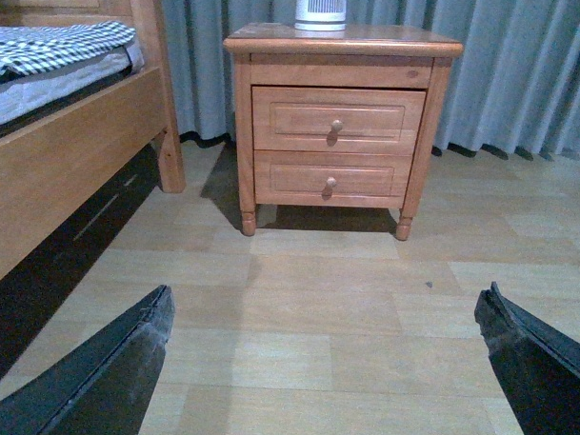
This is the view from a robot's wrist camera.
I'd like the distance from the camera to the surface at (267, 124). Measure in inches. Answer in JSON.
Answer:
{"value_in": 33.7}
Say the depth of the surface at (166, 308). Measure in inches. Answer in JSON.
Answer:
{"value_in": 3.7}
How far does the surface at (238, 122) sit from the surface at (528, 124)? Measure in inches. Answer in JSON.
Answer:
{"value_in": 45.8}
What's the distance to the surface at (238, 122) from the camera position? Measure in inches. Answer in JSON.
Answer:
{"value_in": 33.4}
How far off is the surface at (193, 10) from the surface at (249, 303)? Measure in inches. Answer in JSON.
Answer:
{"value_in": 36.6}
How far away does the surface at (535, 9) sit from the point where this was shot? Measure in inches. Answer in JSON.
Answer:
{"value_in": 47.0}
